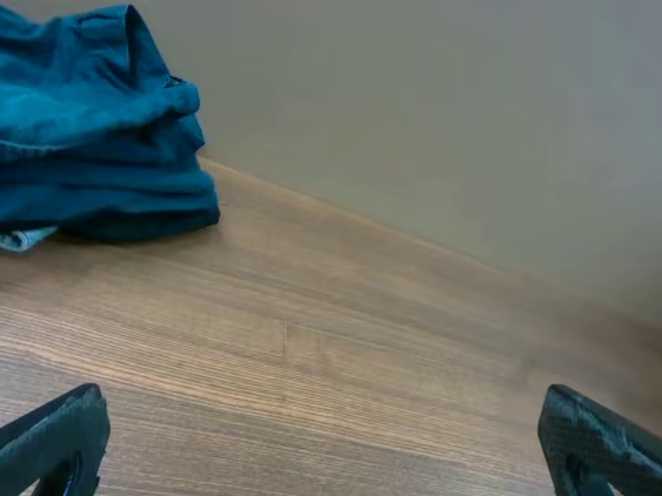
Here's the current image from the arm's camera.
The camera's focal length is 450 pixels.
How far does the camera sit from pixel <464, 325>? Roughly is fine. 52 centimetres
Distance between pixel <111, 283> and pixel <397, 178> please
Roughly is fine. 40 centimetres
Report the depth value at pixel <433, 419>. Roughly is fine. 37 centimetres
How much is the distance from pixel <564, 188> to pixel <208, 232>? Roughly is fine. 50 centimetres
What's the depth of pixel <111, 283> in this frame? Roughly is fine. 34 centimetres
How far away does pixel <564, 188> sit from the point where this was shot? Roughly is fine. 64 centimetres
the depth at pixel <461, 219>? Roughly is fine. 67 centimetres
